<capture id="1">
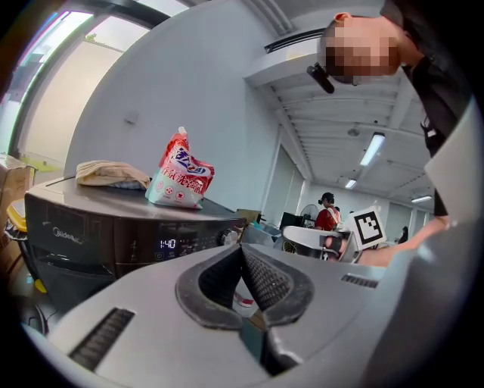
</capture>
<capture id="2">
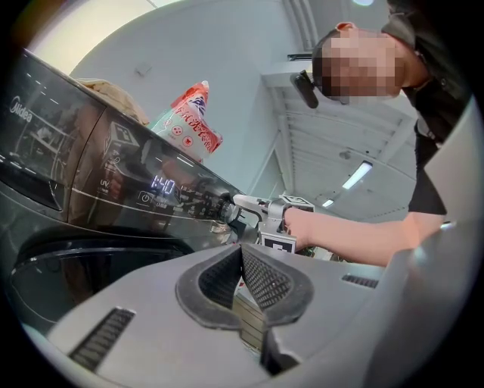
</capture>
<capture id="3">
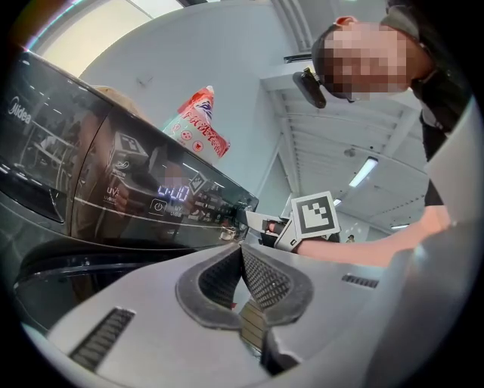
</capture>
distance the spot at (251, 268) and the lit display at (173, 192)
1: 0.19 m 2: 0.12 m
2

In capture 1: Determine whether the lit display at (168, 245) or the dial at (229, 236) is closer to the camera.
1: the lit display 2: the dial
1

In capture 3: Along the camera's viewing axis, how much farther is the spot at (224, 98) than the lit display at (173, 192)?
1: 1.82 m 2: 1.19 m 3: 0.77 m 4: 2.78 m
3

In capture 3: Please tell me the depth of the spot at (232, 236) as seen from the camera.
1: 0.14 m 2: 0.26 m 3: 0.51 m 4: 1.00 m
2

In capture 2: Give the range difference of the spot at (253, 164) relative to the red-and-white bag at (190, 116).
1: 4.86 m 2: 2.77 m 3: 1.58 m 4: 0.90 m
3

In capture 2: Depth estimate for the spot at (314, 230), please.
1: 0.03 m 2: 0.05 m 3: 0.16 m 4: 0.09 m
3

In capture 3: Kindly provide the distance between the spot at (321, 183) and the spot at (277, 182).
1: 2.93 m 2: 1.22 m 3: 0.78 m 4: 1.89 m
4

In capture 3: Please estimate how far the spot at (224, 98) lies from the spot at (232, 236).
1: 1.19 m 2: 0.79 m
1

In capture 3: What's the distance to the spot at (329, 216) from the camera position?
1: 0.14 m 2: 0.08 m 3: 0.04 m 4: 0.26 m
1

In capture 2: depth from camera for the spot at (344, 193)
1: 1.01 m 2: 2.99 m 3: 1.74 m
2

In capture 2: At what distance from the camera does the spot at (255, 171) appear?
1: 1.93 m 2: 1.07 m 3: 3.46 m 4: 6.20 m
1

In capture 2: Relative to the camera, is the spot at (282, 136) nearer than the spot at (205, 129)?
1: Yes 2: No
2

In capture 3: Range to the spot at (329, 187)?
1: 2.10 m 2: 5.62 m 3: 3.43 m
3

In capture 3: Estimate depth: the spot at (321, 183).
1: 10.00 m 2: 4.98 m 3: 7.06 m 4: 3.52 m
4

